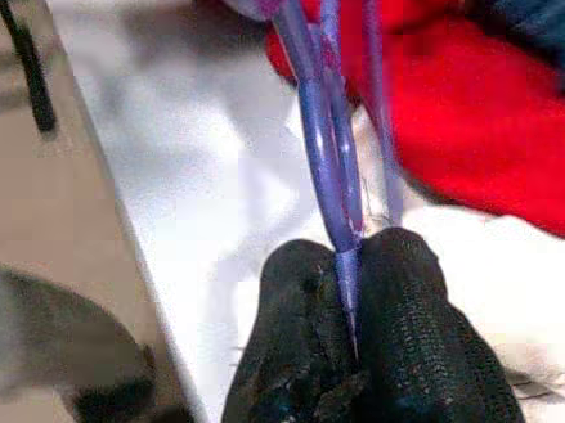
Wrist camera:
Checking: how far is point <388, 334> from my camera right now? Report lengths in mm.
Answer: Point <388, 334> has a depth from the camera of 66 mm.
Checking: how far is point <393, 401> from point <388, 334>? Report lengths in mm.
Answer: Going straight from point <393, 401> to point <388, 334> covers 9 mm.
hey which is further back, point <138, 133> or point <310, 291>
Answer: Depth comparison of point <138, 133> and point <310, 291>: the farther is point <138, 133>.
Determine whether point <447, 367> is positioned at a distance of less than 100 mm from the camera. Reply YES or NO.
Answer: YES
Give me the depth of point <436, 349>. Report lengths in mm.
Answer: As far as I can tell, point <436, 349> is 61 mm from the camera.
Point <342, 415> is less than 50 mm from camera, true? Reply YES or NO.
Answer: NO
